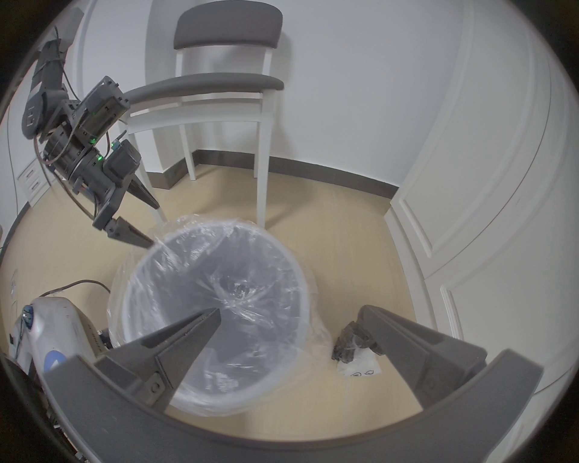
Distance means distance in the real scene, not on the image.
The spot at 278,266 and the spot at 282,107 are 0.729 metres apart.
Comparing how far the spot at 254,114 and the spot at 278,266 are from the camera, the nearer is the spot at 278,266.
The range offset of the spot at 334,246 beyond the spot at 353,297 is 0.124 metres.
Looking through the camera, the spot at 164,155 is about 0.538 metres away.
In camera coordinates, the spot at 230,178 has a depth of 0.746 metres.
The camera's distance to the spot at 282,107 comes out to 0.593 metres.
